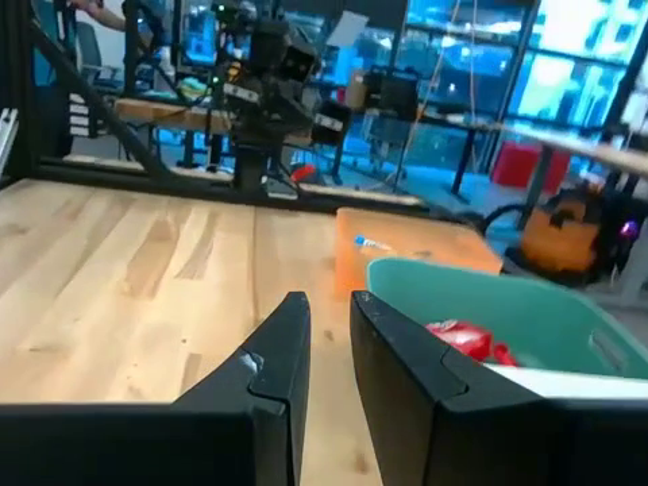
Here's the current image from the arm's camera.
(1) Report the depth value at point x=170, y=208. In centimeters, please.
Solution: 66.4 cm.
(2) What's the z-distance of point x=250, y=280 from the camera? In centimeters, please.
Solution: The camera is 49.8 cm from point x=250, y=280.
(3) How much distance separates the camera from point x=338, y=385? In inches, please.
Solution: I'd say 14.1 in.
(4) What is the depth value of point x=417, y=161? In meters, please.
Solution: Maybe 4.524 m.
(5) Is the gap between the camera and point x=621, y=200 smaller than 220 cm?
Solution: no
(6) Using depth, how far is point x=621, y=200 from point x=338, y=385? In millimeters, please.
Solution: The distance is about 3108 mm.
